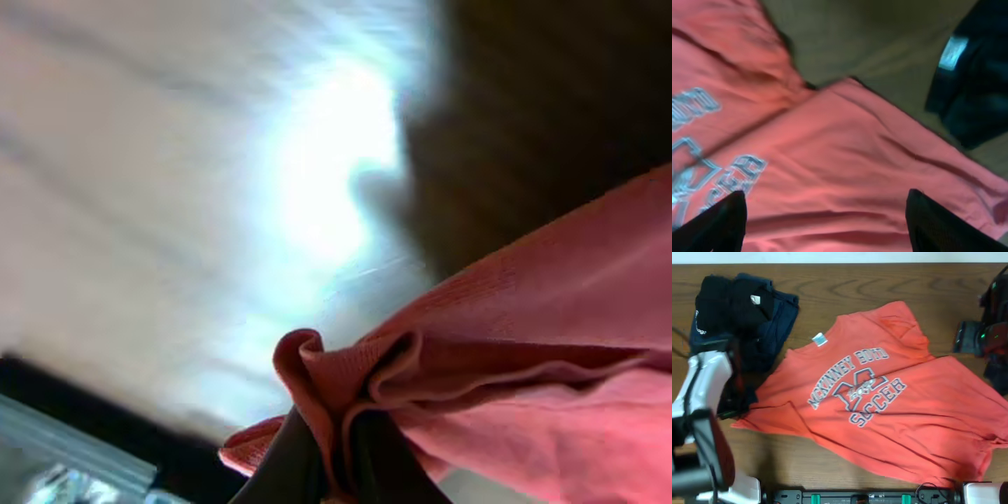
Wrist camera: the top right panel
Input: how wide the pale tag at 953,52 is, in cm?
Output: 2.4 centimeters
Input: Estimate the camera's range to the pale tag at 953,52. (in cm)
Output: 30.5 centimeters
Input: Whats the length of the pale tag at 953,52
(in cm)
Output: 4.7 centimeters
